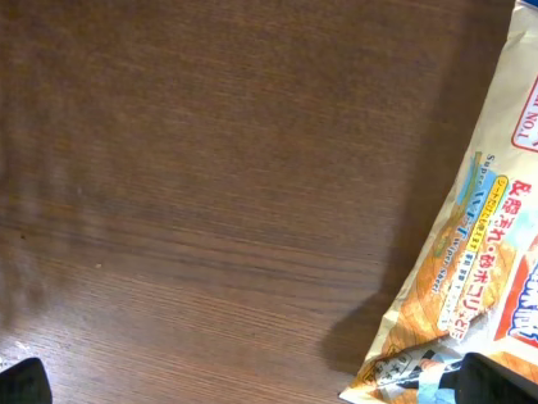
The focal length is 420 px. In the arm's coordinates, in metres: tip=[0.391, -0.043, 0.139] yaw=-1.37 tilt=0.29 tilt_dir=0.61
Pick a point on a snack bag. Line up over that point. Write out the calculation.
Snack bag: pixel (532, 290)
Where the gripper would land: (285, 243)
Gap right in the image ≈ 0.117 m
Gap up in the image ≈ -0.010 m
Image right, in the arm's axes = (cos(yaw), sin(yaw)) = (cos(-1.37), sin(-1.37)) = (0.199, -0.980)
Image up, in the arm's axes = (-sin(yaw), cos(yaw)) = (0.980, 0.199)
Move = gap right * image right + gap up * image up = 0.117 * (0.199, -0.980) + (-0.010) * (0.980, 0.199) = (0.013, -0.117) m
Target = tip + move = (0.391, -0.043) + (0.013, -0.117) = (0.404, -0.160) m
Distance to move = sqrt(0.013^2 + (-0.117)^2) = 0.118 m
Lined up before the move (within 0.02 m)? 0.118 >= 0.02, so no
